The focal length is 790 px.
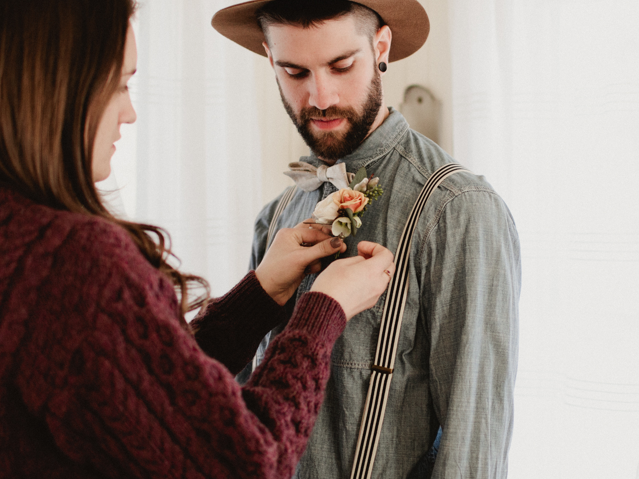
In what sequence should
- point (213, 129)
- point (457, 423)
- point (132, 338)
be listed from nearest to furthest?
point (132, 338), point (457, 423), point (213, 129)

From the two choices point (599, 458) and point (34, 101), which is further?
point (599, 458)

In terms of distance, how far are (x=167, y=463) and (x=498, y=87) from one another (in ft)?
5.68

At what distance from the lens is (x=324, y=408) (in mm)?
1408

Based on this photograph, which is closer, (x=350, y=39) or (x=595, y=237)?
(x=350, y=39)

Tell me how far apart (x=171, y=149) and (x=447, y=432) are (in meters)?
1.44

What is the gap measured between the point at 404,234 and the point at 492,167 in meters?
1.06

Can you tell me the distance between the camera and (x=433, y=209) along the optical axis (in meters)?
1.33

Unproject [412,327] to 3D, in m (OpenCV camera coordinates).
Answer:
(0.16, 0.15, 1.35)

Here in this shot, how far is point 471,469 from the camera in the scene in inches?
49.8

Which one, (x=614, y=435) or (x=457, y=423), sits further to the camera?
(x=614, y=435)

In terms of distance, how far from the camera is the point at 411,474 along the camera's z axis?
1368 mm

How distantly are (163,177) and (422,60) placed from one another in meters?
0.97

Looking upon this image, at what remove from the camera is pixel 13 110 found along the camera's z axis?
951 mm

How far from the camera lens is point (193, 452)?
2.95 feet

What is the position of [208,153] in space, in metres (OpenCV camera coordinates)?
(-0.33, -0.26, 2.46)

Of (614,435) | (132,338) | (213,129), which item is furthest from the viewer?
(213,129)

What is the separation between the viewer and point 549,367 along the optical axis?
7.17 feet

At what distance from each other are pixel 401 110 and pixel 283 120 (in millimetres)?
424

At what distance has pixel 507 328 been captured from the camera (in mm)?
1293

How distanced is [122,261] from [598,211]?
4.96ft

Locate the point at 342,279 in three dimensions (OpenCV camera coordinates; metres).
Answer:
(0.04, 0.06, 1.21)

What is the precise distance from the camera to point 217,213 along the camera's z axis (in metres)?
2.49
